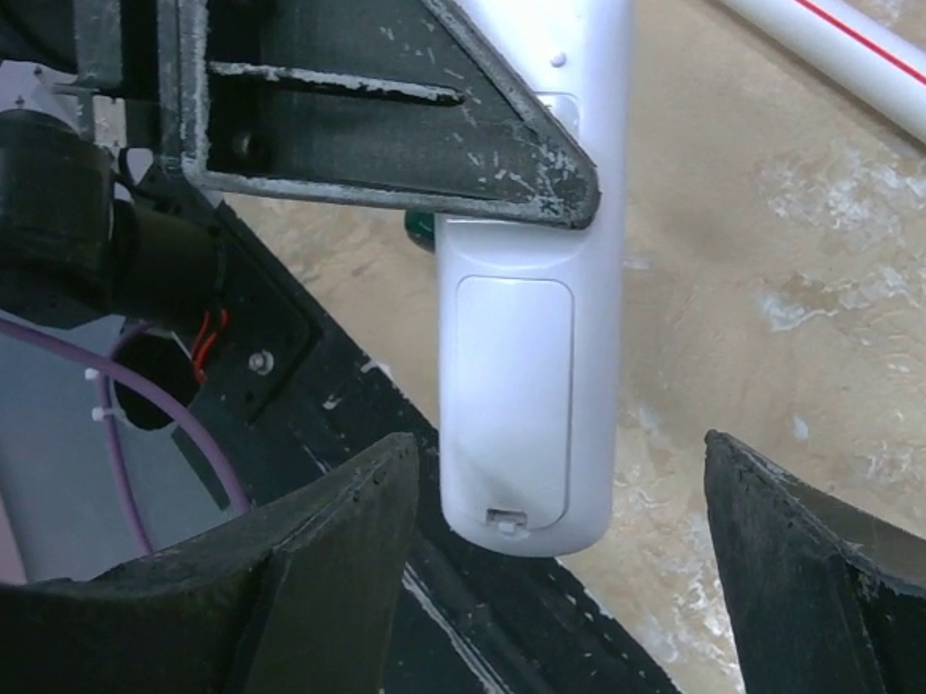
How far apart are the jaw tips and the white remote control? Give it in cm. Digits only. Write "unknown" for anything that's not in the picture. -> 3
